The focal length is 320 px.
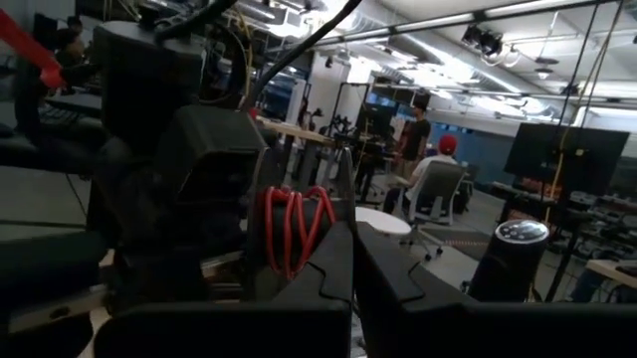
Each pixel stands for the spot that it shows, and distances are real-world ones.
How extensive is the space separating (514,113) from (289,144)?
354.2cm

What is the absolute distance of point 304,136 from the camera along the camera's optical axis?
265.6cm

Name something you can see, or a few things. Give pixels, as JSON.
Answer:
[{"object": "red wire", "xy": [294, 229]}]

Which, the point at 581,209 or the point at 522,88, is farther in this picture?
the point at 522,88

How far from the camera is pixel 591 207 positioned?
205.8cm

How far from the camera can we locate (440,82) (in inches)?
203.70

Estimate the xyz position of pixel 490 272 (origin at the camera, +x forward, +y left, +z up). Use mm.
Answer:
(875, -459, -251)

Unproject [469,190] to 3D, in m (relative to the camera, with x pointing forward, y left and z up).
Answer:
(4.949, -2.267, -0.149)

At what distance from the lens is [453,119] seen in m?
5.09

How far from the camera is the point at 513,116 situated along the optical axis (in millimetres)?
4703

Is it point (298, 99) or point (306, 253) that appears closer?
point (306, 253)

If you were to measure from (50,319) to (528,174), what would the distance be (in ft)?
9.22

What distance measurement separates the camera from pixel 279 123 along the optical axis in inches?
106.48

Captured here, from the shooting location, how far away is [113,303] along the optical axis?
0.15 metres

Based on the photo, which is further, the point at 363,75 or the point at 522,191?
the point at 363,75

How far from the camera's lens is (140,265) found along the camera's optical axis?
0.520 feet

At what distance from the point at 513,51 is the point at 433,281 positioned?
17.779 feet

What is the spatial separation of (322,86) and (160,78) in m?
5.23
